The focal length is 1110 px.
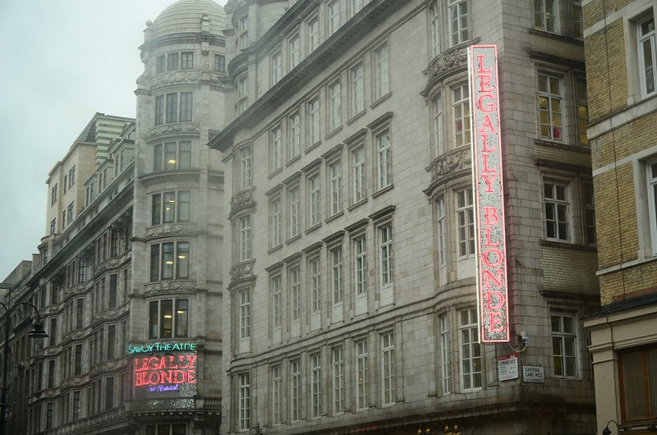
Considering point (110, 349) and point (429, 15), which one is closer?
point (429, 15)

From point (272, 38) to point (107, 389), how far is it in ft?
103

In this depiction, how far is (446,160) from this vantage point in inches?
1492

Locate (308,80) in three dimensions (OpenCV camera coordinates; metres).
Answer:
(-0.93, -6.29, 50.97)

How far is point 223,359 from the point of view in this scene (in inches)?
2228

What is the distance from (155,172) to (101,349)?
14.5 metres

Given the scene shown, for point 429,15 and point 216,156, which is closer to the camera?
point 429,15

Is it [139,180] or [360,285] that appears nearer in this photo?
[360,285]

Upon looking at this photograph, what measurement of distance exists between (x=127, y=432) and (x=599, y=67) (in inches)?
1892

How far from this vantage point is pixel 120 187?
79.2 metres

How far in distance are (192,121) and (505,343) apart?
41508mm

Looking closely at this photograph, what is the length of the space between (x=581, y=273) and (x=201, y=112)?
40066 millimetres

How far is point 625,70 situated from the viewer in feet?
96.3

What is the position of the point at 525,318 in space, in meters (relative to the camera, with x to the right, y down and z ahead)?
(6.21, 3.20, 34.94)

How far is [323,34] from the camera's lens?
1975 inches

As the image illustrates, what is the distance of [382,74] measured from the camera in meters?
44.8

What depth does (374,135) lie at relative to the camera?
1745 inches

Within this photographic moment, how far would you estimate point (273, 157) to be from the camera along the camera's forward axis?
53969 mm

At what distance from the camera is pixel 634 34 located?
96.5 feet

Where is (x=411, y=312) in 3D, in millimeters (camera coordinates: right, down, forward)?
(3007, 3421, 39938)

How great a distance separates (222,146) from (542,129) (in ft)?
85.4

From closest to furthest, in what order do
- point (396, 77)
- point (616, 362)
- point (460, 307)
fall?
point (616, 362) → point (460, 307) → point (396, 77)

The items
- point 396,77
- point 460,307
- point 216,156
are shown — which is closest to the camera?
point 460,307
